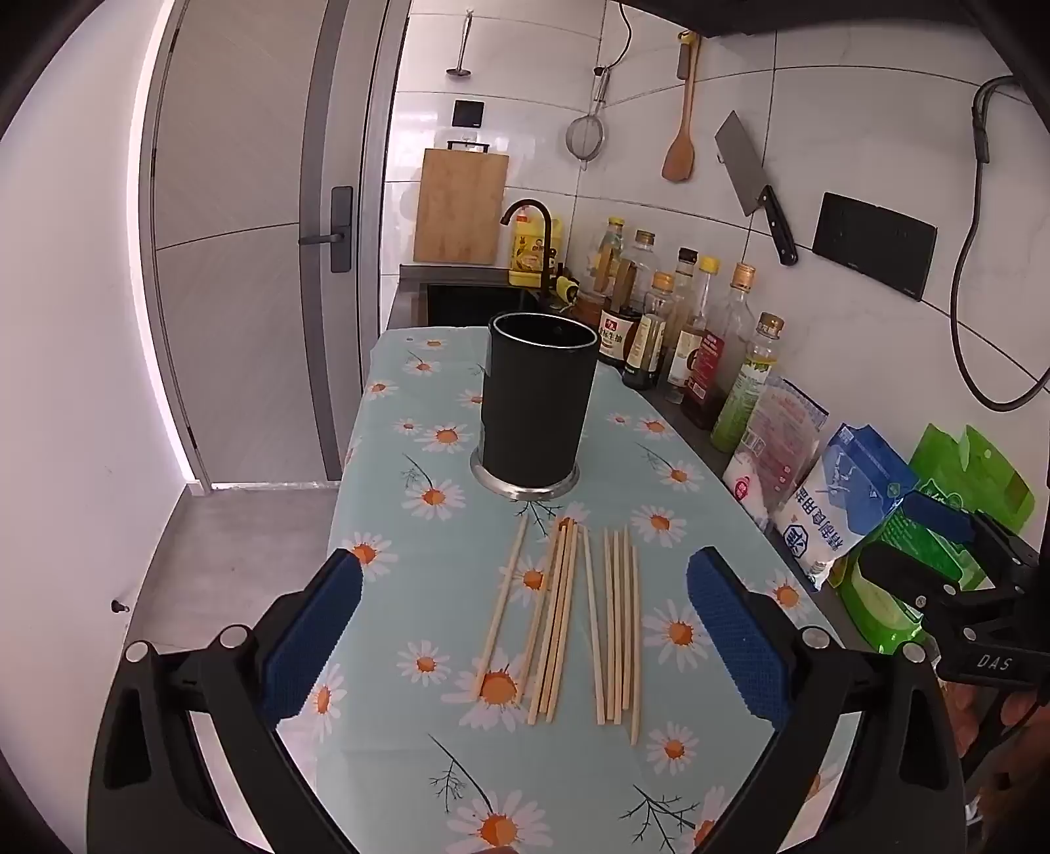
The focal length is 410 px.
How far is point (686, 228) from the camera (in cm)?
64.6
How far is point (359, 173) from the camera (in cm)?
94.1
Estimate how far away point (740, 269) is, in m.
0.478
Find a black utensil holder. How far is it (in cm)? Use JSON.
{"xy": [535, 408], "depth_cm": 36.0}
